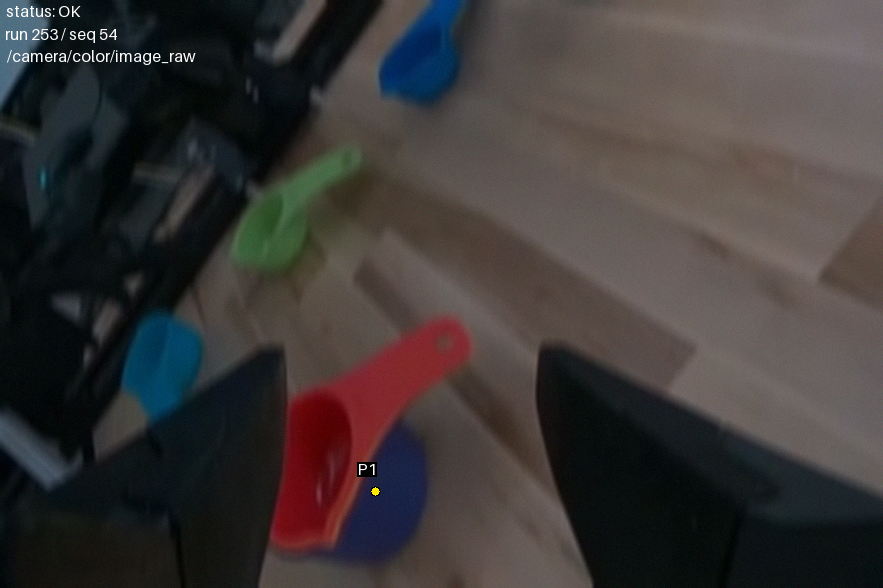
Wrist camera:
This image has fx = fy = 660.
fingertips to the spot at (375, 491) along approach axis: 15 cm
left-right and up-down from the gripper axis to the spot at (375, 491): 0 cm left, then 15 cm down
